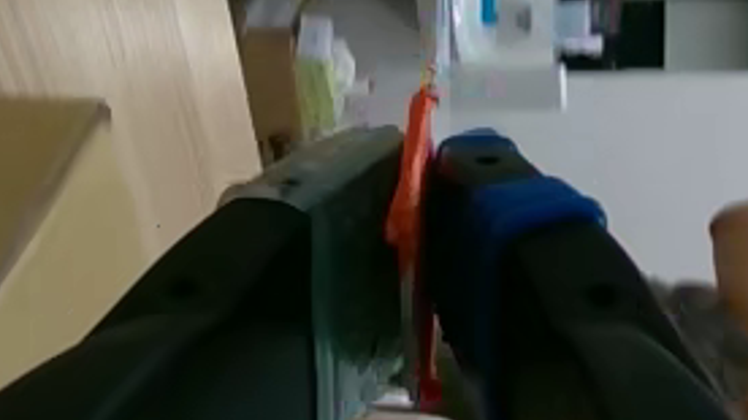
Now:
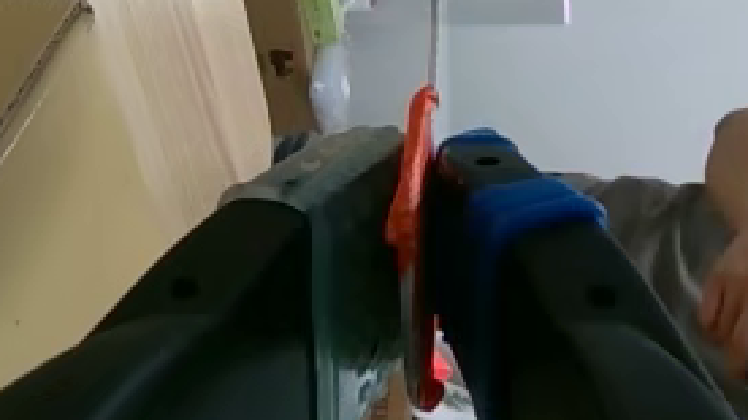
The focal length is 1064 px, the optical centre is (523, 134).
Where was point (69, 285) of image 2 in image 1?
hidden
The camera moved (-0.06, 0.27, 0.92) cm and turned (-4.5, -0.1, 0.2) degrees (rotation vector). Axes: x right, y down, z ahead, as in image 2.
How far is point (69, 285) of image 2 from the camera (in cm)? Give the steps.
Same point in image 1: hidden, so can't triangulate
Depth ≈ 17.1 cm
